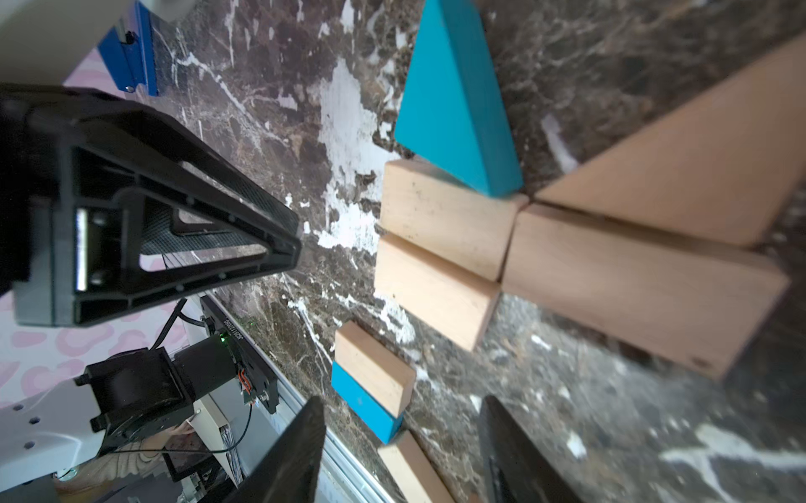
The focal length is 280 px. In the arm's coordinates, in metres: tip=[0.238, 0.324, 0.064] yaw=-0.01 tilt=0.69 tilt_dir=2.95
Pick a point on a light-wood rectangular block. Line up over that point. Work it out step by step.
Light-wood rectangular block: pixel (443, 294)
Going straight down, the gripper lands at: (461, 349)
Offset right in the image ≈ -0.010 m
Offset up in the image ≈ 0.022 m
Image right, in the arm's axes = (cos(yaw), sin(yaw)) = (cos(-0.01), sin(-0.01)) = (1.000, -0.010)
Image up, in the arm's axes = (-sin(yaw), cos(yaw)) = (0.010, 1.000)
Move = offset right * image right + offset up * image up = -0.010 * (1.000, -0.010) + 0.022 * (0.010, 1.000) = (-0.010, 0.022) m
Goal = tip + move = (0.238, 0.324) + (-0.010, 0.022) = (0.228, 0.346) m
Distance to move = sqrt((-0.010)^2 + 0.022^2) = 0.024 m
Lined up before moving (within 0.02 m)? 0.024 >= 0.02, so no
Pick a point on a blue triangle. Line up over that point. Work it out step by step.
Blue triangle: pixel (451, 126)
Going straight down, the gripper lands at: (461, 349)
Offset right in the image ≈ -0.002 m
Offset up in the image ≈ 0.084 m
Image right, in the arm's axes = (cos(yaw), sin(yaw)) = (cos(-0.01), sin(-0.01)) = (1.000, -0.010)
Image up, in the arm's axes = (-sin(yaw), cos(yaw)) = (0.010, 1.000)
Move = offset right * image right + offset up * image up = -0.002 * (1.000, -0.010) + 0.084 * (0.010, 1.000) = (-0.001, 0.084) m
Goal = tip + move = (0.238, 0.324) + (-0.001, 0.084) = (0.237, 0.408) m
Distance to move = sqrt((-0.001)^2 + 0.084^2) = 0.084 m
Lined up before moving (within 0.02 m)? 0.084 >= 0.02, so no
